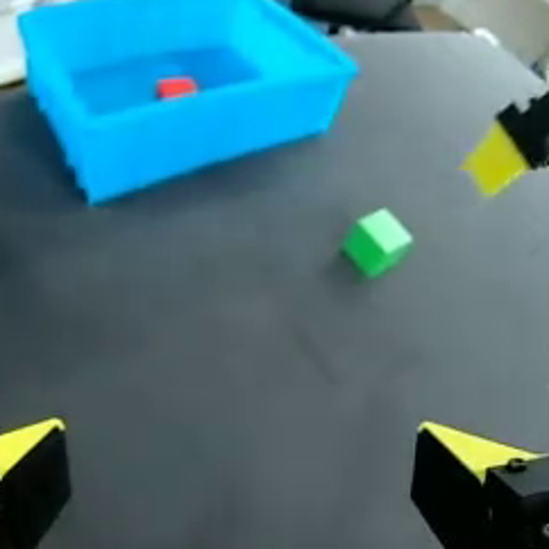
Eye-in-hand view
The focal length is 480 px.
Operator: Vertical direction only, in the image: which way is the green cube at (377,241) from the box at (178,144), up or down?
Robot: down
Operator: Someone wants to drag the green cube at (377,241) to the box at (178,144). Do they drag it right or left in the picture?
Robot: left
Operator: With the gripper fingers opening to 2 cm, is the green cube at (377,241) too wide to fit between them?
Robot: yep
